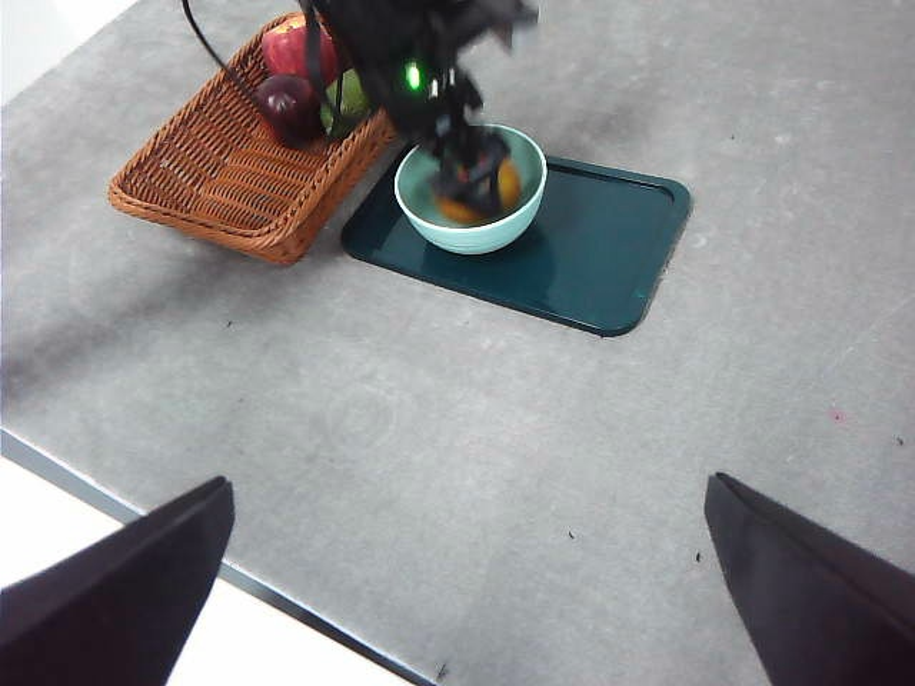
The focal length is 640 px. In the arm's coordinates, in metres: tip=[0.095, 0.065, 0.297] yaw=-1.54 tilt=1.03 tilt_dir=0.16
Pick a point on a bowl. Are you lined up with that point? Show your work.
Bowl: pixel (462, 239)
Going straight down, the gripper lands: below the image
Offset right in the image ≈ -0.049 m
Offset up in the image ≈ 0.296 m
Image right, in the arm's axes = (cos(yaw), sin(yaw)) = (cos(-1.54), sin(-1.54)) = (0.031, -1.000)
Image up, in the arm's axes = (-sin(yaw), cos(yaw)) = (1.000, 0.031)
Move = offset right × image right + offset up × image up = -0.049 × (0.031, -1.000) + 0.296 × (1.000, 0.031) = (0.294, 0.058) m
Goal = tip + move = (0.095, 0.065) + (0.294, 0.058) = (0.389, 0.123) m
Distance to move = √(0.294² + 0.058²) = 0.300 m
Lined up (within 0.02 m)? 0.300 ≥ 0.02, so no
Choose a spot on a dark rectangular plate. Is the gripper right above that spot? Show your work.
Dark rectangular plate: pixel (586, 265)
Going straight down, the gripper lands: below the image
Offset right in the image ≈ 0.039 m
Offset up in the image ≈ 0.304 m
Image right, in the arm's axes = (cos(yaw), sin(yaw)) = (cos(-1.54), sin(-1.54)) = (0.031, -1.000)
Image up, in the arm's axes = (-sin(yaw), cos(yaw)) = (1.000, 0.031)
Move = offset right × image right + offset up × image up = 0.039 × (0.031, -1.000) + 0.304 × (1.000, 0.031) = (0.305, -0.030) m
Goal = tip + move = (0.095, 0.065) + (0.305, -0.030) = (0.400, 0.035) m
Distance to move = √(0.305² + (-0.030)²) = 0.306 m
Lined up (within 0.02 m)? 0.306 ≥ 0.02, so no
